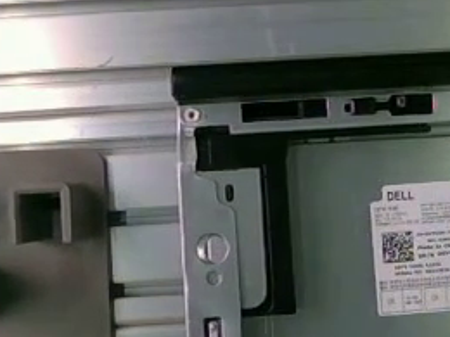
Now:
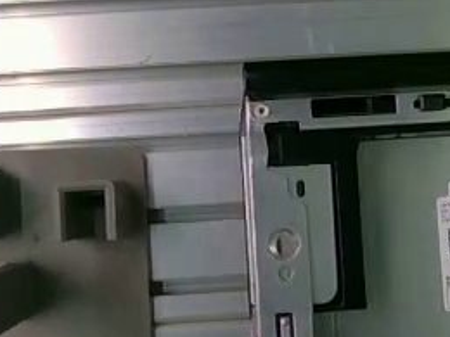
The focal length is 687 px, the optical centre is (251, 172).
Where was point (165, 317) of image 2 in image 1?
[125, 319]
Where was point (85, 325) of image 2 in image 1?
[45, 328]
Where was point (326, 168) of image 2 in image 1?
[255, 172]
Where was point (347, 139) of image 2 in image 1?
[277, 143]
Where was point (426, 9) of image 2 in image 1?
[388, 11]
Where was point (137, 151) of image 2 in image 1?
[97, 153]
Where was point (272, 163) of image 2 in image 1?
[200, 167]
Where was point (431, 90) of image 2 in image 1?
[362, 94]
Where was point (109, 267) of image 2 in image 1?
[68, 269]
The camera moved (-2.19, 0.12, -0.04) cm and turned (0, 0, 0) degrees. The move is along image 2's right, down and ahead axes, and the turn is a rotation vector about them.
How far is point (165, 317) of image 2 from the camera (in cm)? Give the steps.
Same point in image 1: (125, 319)
Lens distortion: small
Without the rotation = (125, 319) rotated by (0, 0, 0) degrees = (125, 319)
Disparity in x = 125 − 165 = -40 px
Pixels from centre = 125 − 251 = -126 px
Depth = (focal length × move right − pixels from centre × move ahead) / disparity = (687 × (-2.19) − (-126) × (-0.04)) / (-40) = (-1504.53 − 5.04) / (-40) = -1509.57 / (-40) = 37.7 cm
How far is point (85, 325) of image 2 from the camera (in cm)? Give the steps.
Same point in image 1: (45, 328)
Lens distortion: small
Without the rotation = (45, 328) rotated by (0, 0, 0) degrees = (45, 328)
Disparity in x = 45 − 85 = -40 px
Pixels from centre = 45 − 251 = -206 px
Depth = (focal length × move right − pixels from centre × move ahead) / disparity = (687 × (-2.19) − (-206) × (-0.04)) / (-40) = (-1504.53 − 8.24) / (-40) = -1512.77 / (-40) = 37.8 cm
